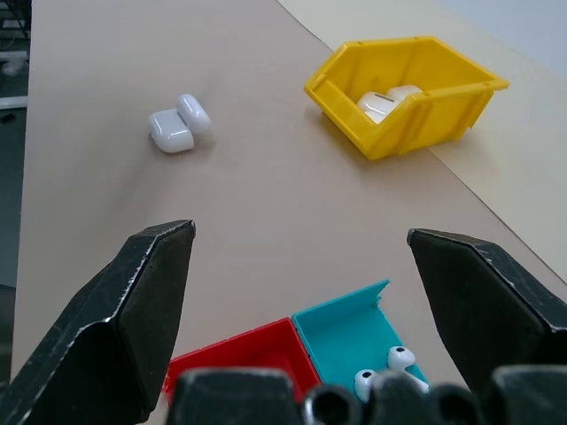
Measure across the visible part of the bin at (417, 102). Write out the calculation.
Real span ≈ 15.4 cm
Endpoints: (352, 42), (458, 139)
Span in the image = sqrt((458 - 352)^2 + (139 - 42)^2) = 144 px
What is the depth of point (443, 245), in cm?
8.5
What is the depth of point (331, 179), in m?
0.32
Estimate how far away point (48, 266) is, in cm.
22.5
